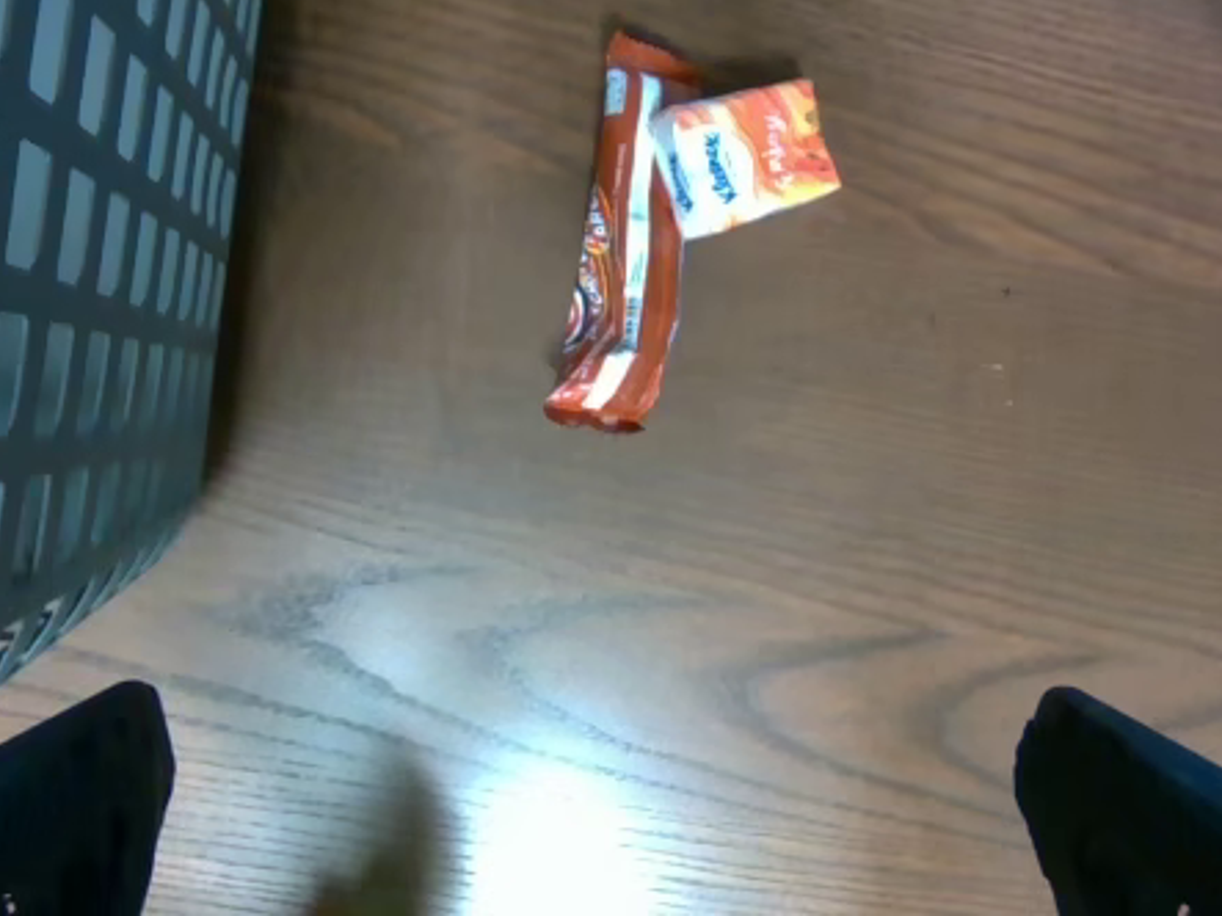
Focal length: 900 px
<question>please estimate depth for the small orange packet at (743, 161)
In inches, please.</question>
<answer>14.3 in</answer>
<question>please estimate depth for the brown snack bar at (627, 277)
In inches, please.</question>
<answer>14.8 in</answer>
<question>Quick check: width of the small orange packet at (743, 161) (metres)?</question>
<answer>0.050 m</answer>
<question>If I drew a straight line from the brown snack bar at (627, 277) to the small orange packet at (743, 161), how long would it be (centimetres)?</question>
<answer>6.6 cm</answer>
